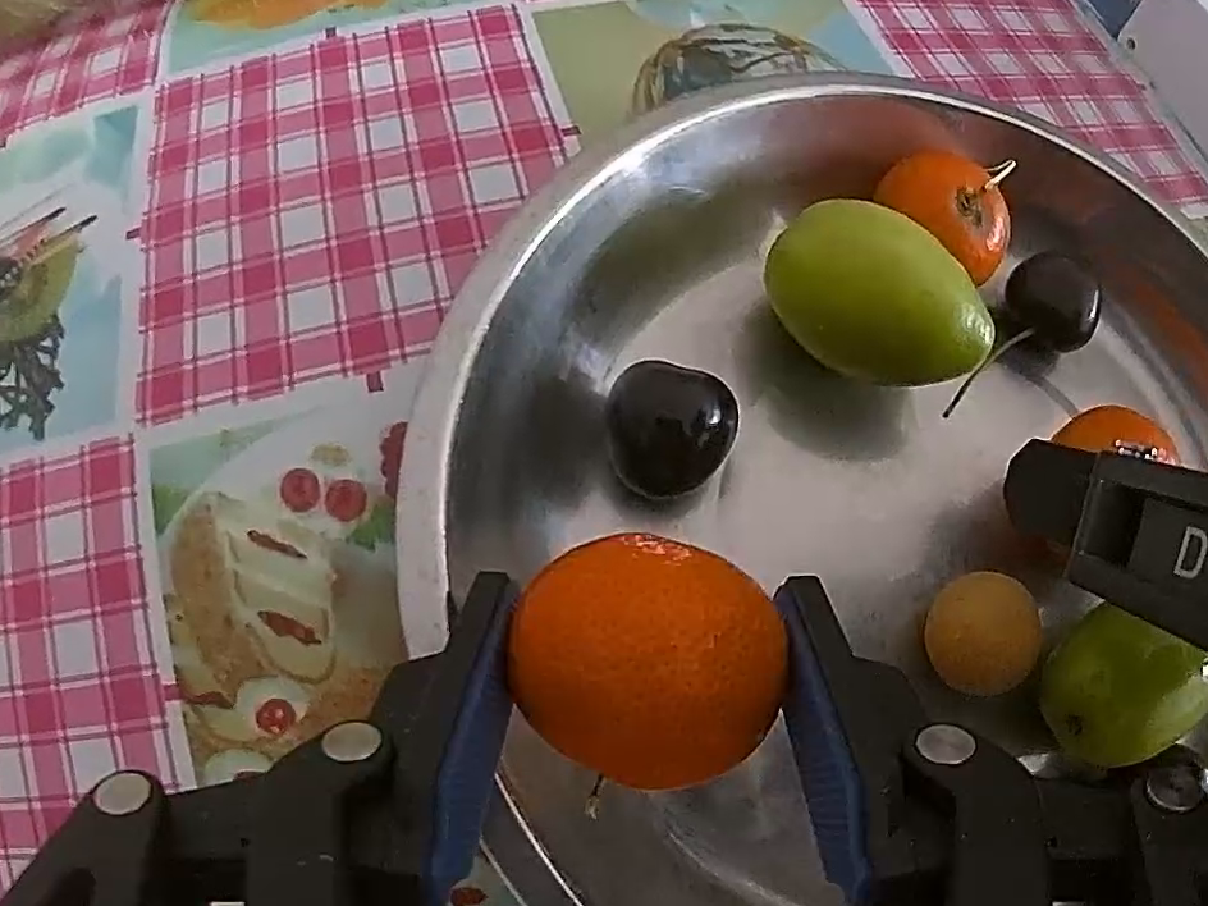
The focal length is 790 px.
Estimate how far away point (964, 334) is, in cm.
15.9
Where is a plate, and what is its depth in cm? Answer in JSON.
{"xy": [699, 904], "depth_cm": 12.0}
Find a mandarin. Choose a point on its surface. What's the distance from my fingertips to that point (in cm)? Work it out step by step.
Where the fingertips would meet: at (636, 590), depth ≈ 13.1 cm
Mandarin: at (649, 655), depth ≈ 9.1 cm
Ahead = object depth − fingertip depth = 9.1 − 13.1 = -4.0 cm
Right of the fingertips ≈ 0.2 cm
Down from the fingertips ≈ -0.2 cm
Distance = √(ahead² + right² + down²) = √((-4.0)² + 0.2² + (-0.2)²) = 4.0 cm
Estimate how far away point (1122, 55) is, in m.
0.277
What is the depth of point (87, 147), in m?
0.197
